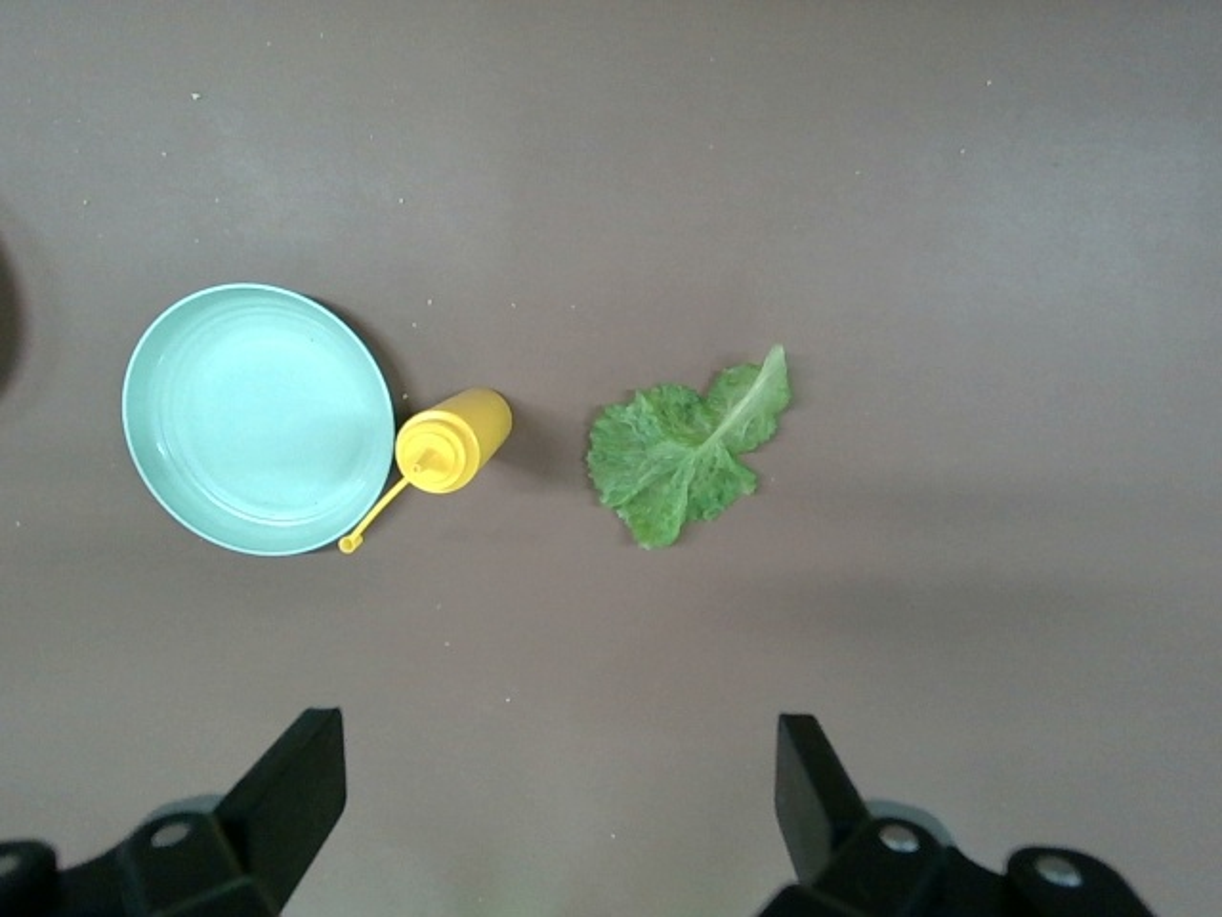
### If you scanned the image starting at its left edge, which would you reach last, the green lettuce leaf or the yellow squeeze bottle at column 451, row 438? Format: JSON
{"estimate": "the green lettuce leaf"}

### If the image were wrongly displayed as its mirror image, which way would one look from the yellow squeeze bottle at column 451, row 438 to find the green lettuce leaf, right or left? Format: JSON
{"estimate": "left"}

